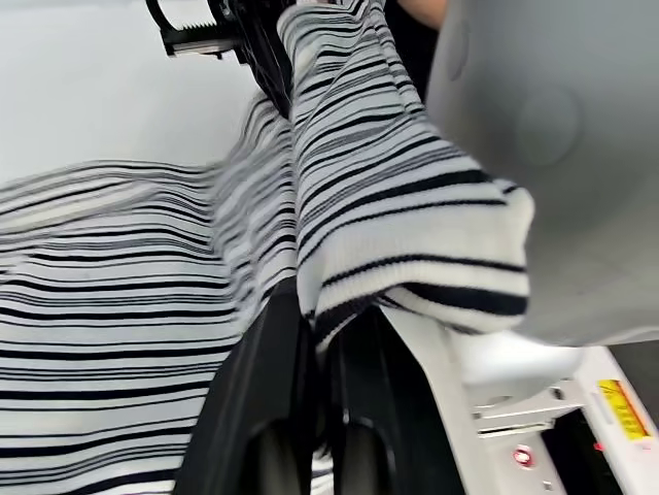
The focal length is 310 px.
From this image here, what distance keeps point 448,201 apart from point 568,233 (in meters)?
0.07

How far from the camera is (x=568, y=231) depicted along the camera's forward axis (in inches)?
4.11

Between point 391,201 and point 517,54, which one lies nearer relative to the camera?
point 391,201

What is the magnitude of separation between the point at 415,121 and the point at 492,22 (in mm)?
43

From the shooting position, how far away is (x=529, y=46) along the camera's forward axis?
9.2cm

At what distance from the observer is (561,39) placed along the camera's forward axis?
0.09 metres

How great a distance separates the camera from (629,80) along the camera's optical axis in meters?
0.08

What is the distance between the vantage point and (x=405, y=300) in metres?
0.06

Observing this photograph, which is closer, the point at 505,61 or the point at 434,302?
the point at 434,302

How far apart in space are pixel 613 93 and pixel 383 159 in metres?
0.06

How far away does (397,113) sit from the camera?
9.4cm

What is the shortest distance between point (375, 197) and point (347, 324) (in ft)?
0.10

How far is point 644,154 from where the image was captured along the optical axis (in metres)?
0.08

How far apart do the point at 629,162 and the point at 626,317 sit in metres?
0.07

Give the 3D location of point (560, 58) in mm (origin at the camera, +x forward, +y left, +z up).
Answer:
(87, -64, 58)

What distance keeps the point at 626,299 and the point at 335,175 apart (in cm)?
11.4

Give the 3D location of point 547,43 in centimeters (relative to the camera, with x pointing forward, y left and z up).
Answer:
(8.8, -6.1, 6.3)

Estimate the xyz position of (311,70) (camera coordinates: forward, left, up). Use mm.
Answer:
(129, 8, 81)

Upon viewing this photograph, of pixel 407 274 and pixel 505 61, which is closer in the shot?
pixel 407 274

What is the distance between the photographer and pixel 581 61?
0.08 m

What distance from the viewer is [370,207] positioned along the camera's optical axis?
68mm
